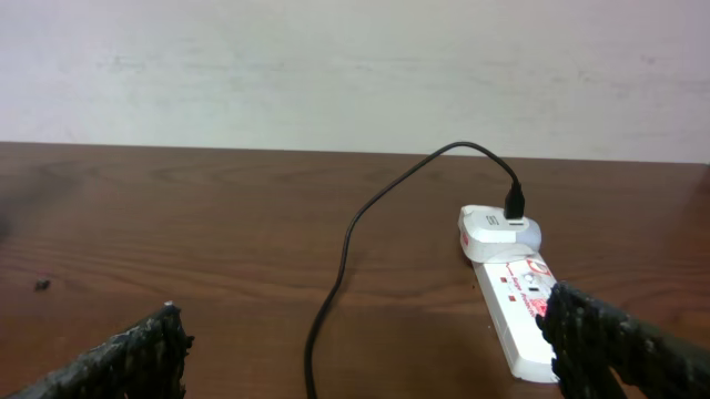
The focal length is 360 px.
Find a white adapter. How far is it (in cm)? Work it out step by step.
Position in the image: (501, 242)
Endpoints: (486, 303), (553, 277)
Size in pixels = √((553 − 486)² + (303 − 277)²) = 72 px
Real size ≈ 6.4 cm
Distance = focal length × real size / size in pixels = 360 × 6.4 / 72 = 32.0 cm
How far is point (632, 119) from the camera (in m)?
0.561
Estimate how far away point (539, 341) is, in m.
0.256
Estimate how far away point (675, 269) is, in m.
0.361
